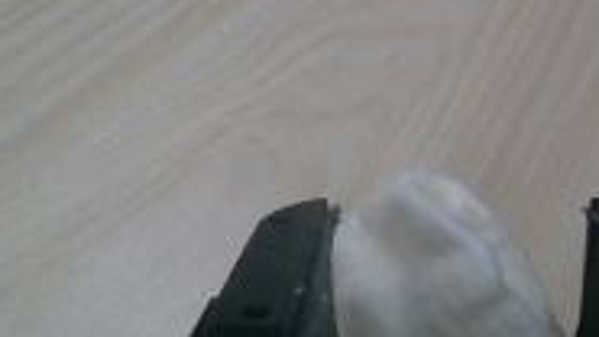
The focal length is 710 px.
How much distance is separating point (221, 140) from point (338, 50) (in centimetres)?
4.7

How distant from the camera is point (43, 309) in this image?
145 millimetres

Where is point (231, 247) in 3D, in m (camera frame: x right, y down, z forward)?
(-0.015, 0.018, 0.161)

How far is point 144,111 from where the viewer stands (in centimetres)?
17.6

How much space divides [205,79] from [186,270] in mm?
54

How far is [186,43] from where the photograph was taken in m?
0.191

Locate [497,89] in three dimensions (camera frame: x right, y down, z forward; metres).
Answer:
(0.059, -0.024, 0.207)

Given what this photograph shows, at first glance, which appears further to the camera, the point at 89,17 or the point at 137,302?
the point at 89,17

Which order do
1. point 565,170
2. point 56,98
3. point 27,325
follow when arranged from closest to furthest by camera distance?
point 27,325 → point 56,98 → point 565,170

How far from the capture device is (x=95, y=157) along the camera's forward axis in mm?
167

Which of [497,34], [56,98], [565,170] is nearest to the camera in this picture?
[56,98]

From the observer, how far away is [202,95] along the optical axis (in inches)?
7.18

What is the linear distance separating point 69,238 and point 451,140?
0.100m

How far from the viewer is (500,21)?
22.4 cm

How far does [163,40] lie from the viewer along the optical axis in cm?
19.0

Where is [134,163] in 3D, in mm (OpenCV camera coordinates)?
(-37, -1, 168)

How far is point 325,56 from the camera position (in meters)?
0.199

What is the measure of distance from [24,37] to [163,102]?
0.036m

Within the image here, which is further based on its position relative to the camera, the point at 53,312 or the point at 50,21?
the point at 50,21

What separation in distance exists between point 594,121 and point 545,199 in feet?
0.127

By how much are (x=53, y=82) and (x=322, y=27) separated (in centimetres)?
7.3

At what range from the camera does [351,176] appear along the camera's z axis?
0.178 m

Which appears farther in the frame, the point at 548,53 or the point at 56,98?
the point at 548,53
